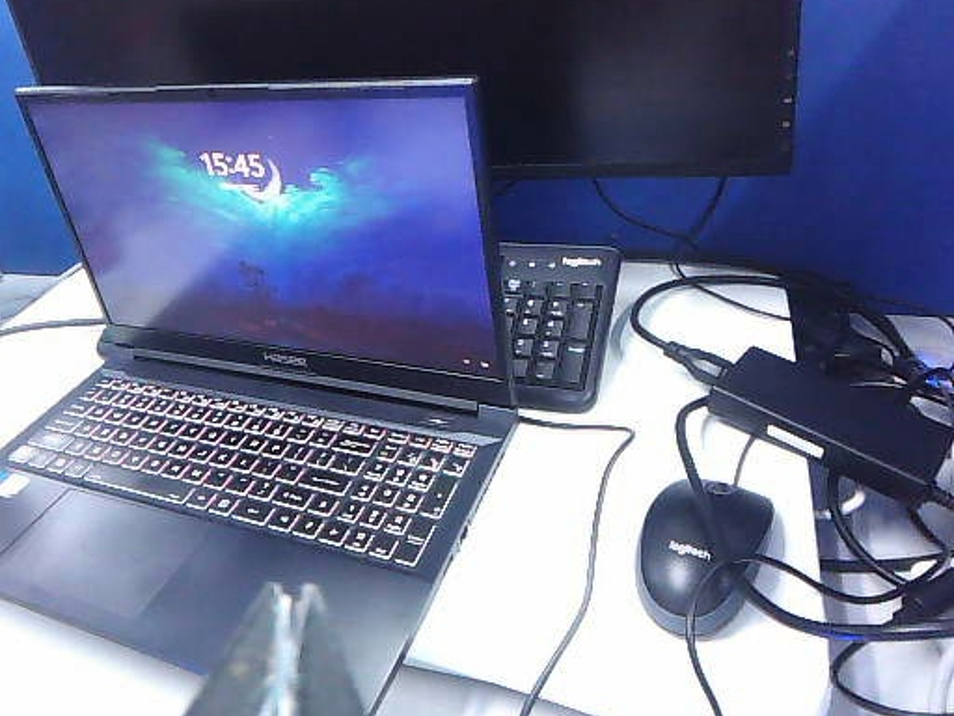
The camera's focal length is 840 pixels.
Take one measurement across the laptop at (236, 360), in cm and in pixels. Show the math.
Physical span ≈ 33.2 cm
Endpoints: (152, 653), (317, 84)
Span in the image = √((317 − 152)² + (653 − 84)²) = 592 px
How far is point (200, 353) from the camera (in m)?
0.69
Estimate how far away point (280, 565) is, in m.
0.49
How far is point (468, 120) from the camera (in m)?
0.47
